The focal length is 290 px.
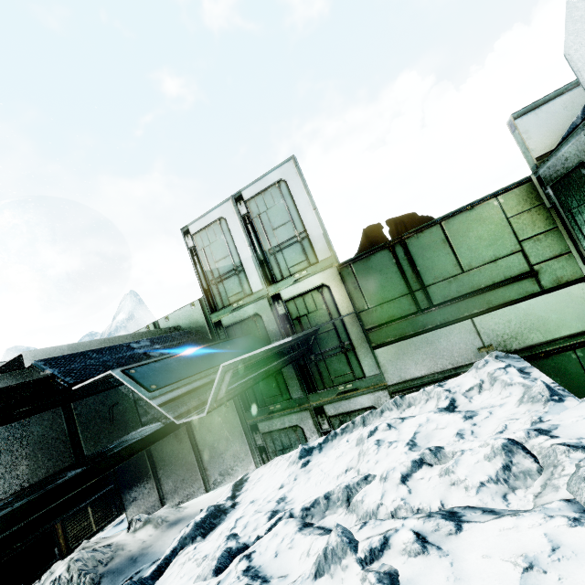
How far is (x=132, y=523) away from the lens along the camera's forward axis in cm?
636

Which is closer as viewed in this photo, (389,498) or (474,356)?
(389,498)

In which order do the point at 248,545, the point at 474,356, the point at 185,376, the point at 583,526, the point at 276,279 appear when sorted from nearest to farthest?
the point at 583,526 → the point at 248,545 → the point at 185,376 → the point at 474,356 → the point at 276,279

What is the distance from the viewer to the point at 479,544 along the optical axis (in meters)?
1.95

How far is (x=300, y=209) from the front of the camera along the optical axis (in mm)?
6488

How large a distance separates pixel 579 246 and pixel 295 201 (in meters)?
4.89

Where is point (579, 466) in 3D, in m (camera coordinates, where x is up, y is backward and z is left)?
(-1.23, -2.06, -2.03)

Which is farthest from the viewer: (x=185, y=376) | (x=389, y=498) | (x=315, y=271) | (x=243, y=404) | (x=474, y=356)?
(x=243, y=404)

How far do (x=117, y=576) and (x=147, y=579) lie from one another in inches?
53.0

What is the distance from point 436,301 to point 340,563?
423 centimetres

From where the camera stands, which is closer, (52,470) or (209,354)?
(209,354)

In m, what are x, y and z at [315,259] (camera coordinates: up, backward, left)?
(0.73, -6.40, -0.51)

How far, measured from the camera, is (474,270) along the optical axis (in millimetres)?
5070

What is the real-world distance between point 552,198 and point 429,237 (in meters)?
1.77

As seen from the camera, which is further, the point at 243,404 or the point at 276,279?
the point at 243,404

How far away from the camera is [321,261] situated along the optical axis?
632 centimetres

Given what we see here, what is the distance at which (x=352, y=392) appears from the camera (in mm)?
6117

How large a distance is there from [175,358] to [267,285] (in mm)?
2799

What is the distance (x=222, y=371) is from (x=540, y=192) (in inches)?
219

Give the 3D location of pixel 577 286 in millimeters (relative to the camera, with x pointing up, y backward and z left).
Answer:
(92, -4535, -4415)

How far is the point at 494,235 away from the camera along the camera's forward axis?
494cm

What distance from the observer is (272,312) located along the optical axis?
6816 mm

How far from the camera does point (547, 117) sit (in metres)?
4.63
